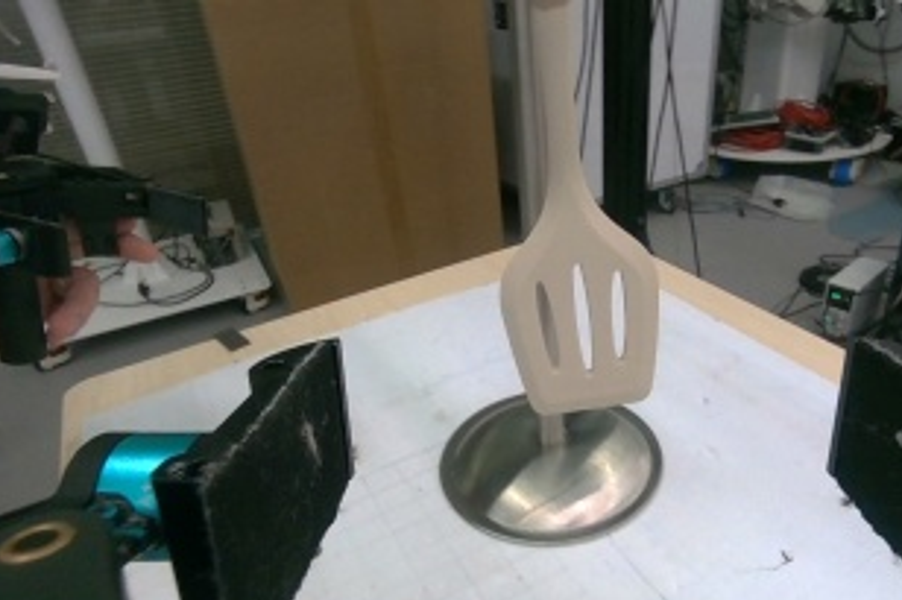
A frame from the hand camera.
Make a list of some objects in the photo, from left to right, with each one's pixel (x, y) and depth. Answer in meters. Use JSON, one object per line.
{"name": "cardboard box", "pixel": [364, 127], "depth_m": 1.881}
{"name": "white electrical box", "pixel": [853, 297], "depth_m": 1.619}

